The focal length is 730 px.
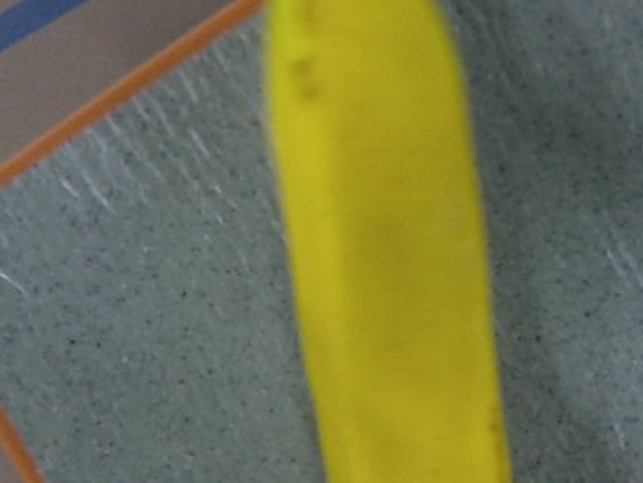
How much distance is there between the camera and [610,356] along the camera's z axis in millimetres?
160

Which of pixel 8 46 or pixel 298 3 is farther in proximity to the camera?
pixel 8 46

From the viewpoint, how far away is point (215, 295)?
16.7cm

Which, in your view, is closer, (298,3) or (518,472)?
(298,3)

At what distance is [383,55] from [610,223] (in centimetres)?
6.4

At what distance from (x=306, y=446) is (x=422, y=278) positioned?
5.9 centimetres

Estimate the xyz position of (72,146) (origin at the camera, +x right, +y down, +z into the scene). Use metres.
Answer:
(-0.052, -0.020, 0.159)

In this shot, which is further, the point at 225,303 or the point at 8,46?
the point at 8,46

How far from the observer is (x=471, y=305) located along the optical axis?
13.7 centimetres

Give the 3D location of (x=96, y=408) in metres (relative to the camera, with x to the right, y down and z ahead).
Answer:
(-0.051, 0.038, 0.166)

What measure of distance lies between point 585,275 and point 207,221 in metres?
0.085

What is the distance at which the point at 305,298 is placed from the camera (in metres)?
0.144

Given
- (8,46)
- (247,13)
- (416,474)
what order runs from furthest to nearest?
1. (8,46)
2. (247,13)
3. (416,474)

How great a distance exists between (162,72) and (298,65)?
3.4cm

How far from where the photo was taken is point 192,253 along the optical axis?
16.6cm

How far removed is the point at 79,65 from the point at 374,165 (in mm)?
128

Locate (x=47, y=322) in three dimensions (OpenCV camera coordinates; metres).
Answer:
(-0.061, 0.018, 0.165)

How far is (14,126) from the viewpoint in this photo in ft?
0.756

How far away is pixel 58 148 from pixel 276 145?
4.7 centimetres

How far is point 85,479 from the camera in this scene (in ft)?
0.539

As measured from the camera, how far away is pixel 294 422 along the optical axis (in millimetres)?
170

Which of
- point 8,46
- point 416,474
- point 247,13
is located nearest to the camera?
point 416,474

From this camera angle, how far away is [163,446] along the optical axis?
6.60 inches
